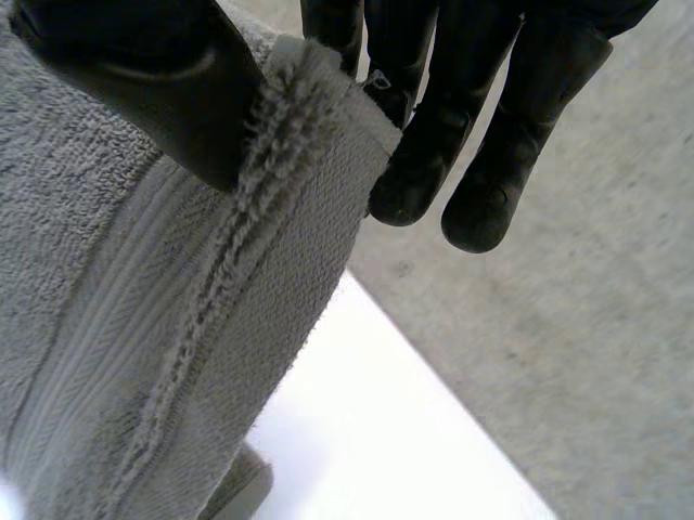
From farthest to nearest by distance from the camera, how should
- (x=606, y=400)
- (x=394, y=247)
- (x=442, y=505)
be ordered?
(x=394, y=247)
(x=606, y=400)
(x=442, y=505)

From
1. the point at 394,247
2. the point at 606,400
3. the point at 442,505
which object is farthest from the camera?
the point at 394,247

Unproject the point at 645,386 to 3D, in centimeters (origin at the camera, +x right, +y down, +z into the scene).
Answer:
(38.1, 16.4, 53.2)

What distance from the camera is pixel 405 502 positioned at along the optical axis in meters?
0.414

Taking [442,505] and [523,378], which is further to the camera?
[523,378]

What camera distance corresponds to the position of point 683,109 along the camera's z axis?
49.1 cm

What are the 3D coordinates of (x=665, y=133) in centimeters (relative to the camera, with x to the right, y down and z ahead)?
(38.2, -14.6, 50.1)

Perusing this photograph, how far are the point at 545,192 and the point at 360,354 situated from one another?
0.329 metres

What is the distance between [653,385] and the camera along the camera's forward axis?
1.734 ft

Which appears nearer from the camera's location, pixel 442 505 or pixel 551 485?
pixel 442 505

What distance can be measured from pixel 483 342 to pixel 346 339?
213 millimetres

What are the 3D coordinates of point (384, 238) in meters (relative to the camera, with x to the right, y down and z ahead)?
(0.066, -0.028, 0.690)

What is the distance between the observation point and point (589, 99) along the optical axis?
53.9 cm

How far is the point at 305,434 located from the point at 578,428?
1.331 feet

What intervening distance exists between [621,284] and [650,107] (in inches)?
8.51

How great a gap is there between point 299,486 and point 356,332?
267 millimetres

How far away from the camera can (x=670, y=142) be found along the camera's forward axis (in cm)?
49.9

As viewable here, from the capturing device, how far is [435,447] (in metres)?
0.516

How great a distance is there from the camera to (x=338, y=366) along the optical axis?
0.502 m

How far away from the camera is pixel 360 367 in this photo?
53.1 centimetres

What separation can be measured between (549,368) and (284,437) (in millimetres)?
399

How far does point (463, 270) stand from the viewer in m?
0.632
